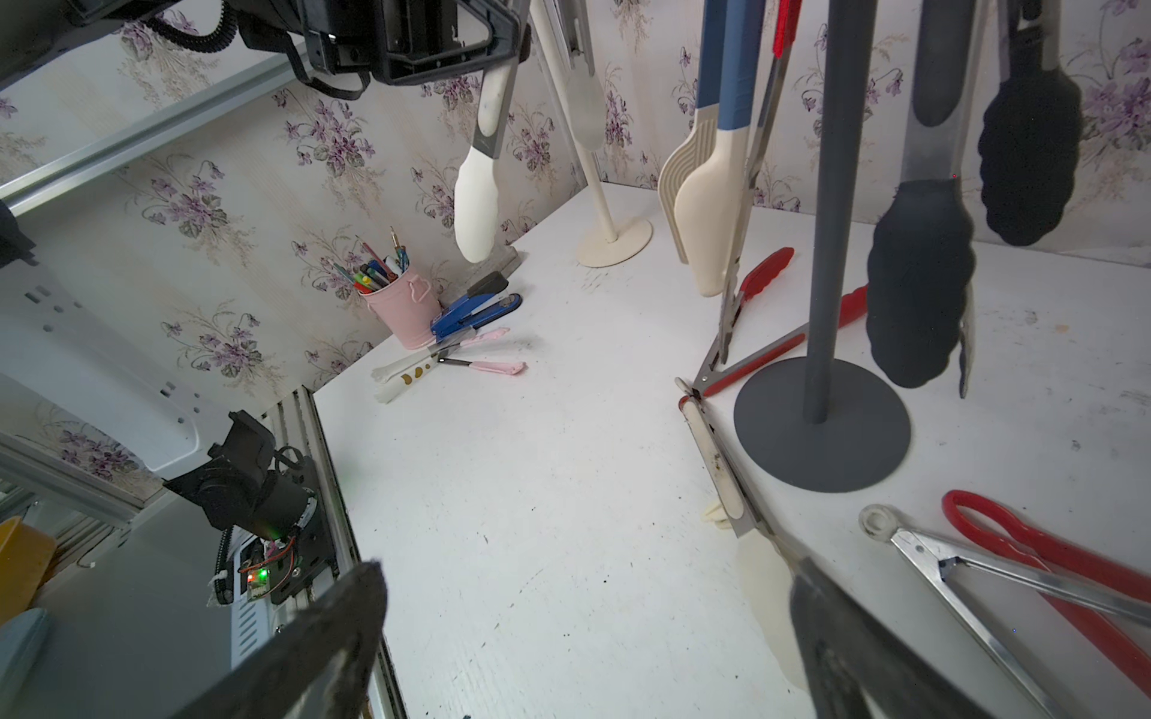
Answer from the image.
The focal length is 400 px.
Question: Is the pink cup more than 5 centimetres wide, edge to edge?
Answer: yes

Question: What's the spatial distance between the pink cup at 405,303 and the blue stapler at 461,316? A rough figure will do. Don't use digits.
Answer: nine centimetres

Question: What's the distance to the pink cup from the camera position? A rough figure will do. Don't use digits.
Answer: sixty-four centimetres

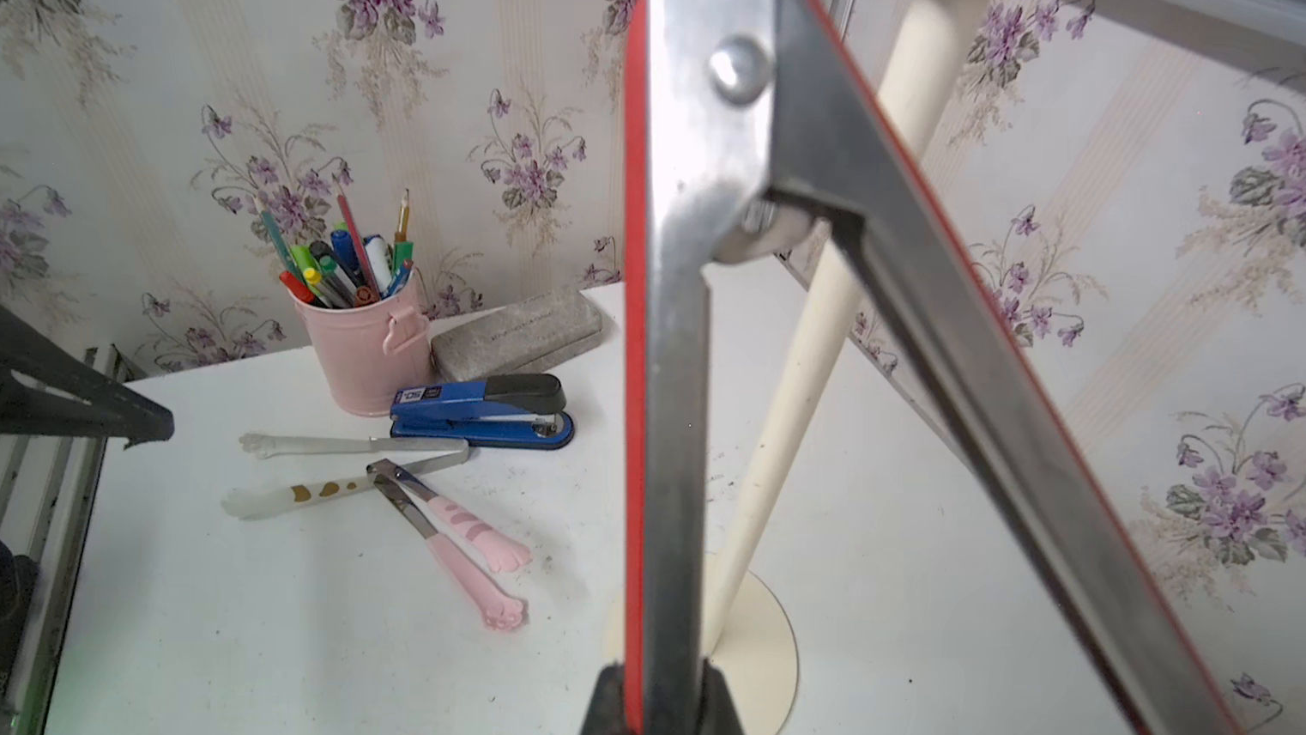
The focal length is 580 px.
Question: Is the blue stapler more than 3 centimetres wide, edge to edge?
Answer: yes

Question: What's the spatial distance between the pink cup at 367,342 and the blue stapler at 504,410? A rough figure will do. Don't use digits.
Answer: twelve centimetres

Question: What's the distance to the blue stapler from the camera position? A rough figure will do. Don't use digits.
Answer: fifty centimetres

